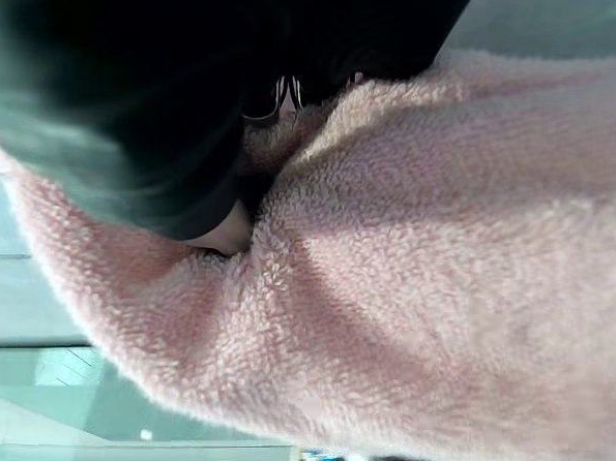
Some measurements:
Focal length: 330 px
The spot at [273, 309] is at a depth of 8 centimeters.
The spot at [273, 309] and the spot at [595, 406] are 11 centimeters apart.
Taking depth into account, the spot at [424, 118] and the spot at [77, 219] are 9 centimeters apart.
